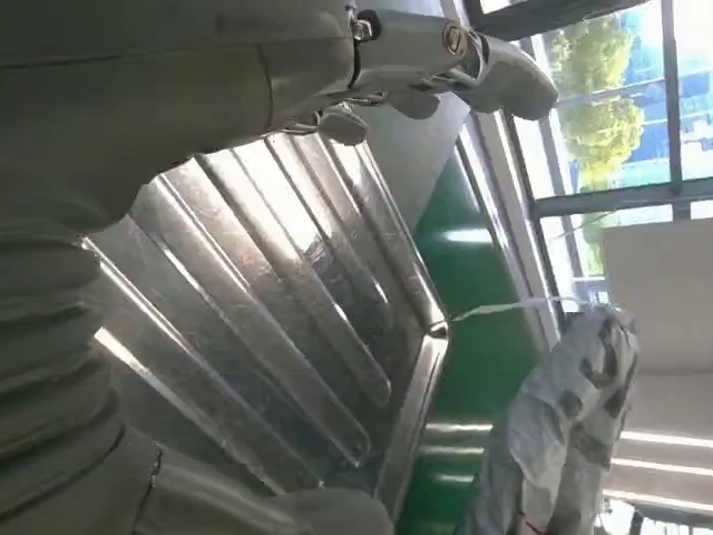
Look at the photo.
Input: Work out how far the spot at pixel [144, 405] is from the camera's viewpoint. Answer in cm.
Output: 16.2 centimetres
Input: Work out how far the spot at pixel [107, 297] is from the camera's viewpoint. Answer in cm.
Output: 15.8 centimetres
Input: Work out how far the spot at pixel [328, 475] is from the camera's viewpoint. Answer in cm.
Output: 22.4 centimetres
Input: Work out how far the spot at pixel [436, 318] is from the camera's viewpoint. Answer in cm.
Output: 30.6 centimetres
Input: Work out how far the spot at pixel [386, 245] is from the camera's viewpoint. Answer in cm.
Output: 28.2 centimetres
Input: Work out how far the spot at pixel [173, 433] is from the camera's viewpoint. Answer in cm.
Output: 16.9 centimetres
